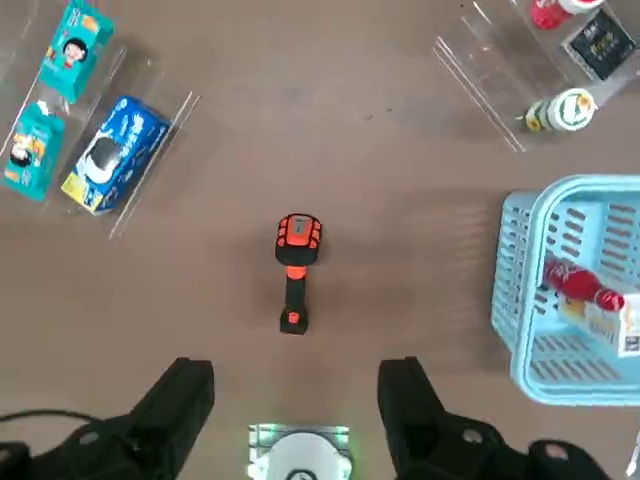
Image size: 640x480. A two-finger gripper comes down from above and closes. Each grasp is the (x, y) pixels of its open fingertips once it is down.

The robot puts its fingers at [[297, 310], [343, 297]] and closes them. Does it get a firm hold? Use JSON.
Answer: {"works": false, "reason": "finger_hits_object"}

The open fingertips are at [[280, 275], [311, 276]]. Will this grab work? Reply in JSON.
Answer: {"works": true}

